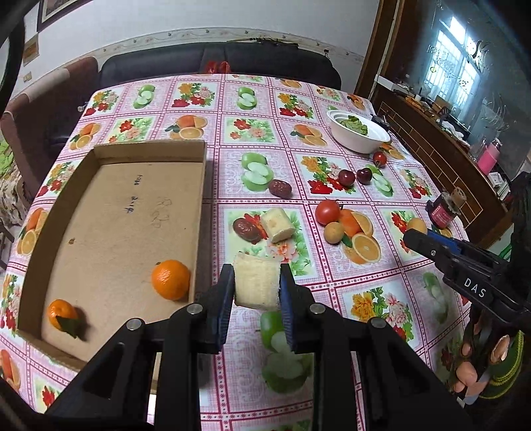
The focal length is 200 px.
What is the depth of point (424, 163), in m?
0.767
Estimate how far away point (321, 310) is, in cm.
7.5
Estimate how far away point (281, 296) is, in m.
0.099
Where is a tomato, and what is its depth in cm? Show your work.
Position in the image: (327, 211)
Edges: (323, 200), (331, 222)
Span in pixels = sqrt((331 - 323)**2 + (222 - 200)**2) = 23 px
Real span ~ 2.9 cm
Depth = focal length * real span / span in pixels = 200 * 2.9 / 23 = 25.2 cm
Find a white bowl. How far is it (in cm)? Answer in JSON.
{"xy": [351, 140], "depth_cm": 35.1}
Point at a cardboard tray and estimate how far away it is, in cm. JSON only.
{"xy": [126, 213], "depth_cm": 22.0}
